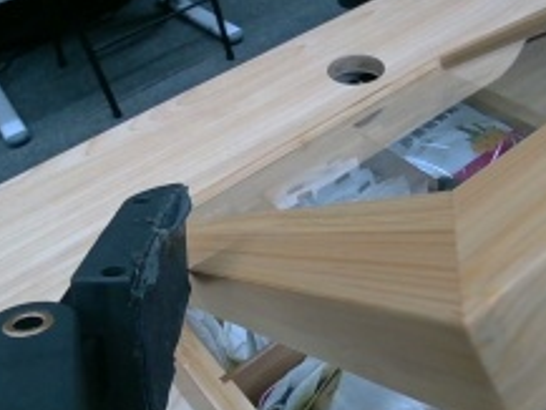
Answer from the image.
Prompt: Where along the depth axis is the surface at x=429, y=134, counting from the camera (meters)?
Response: about 0.305 meters

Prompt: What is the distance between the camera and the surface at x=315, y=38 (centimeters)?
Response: about 53.8 centimeters

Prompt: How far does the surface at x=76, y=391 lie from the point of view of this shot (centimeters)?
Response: about 6.2 centimeters

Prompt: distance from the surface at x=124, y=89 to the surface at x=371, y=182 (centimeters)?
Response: about 165.1 centimeters

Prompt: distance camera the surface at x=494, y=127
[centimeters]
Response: about 29.9 centimeters

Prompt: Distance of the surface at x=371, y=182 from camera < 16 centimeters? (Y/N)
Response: N

